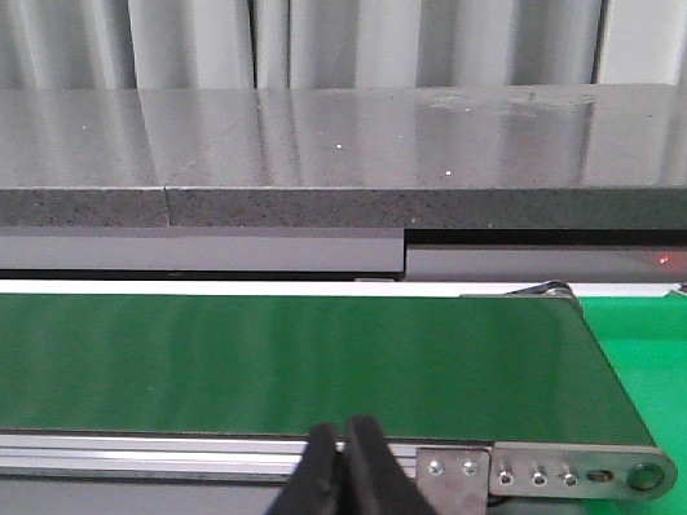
(1) Along the approach axis only, how far from the fingertips to the bolted metal bracket at (452, 475), in cm?
Solution: 15.1 cm
(2) Quick one: in the hand's frame, is the bolted metal bracket at (452, 475) up or down from the tool line, and how far, in cm?
Solution: 11.1 cm down
(3) Align with the bolted metal bracket at (452, 475): left or right?
Solution: right
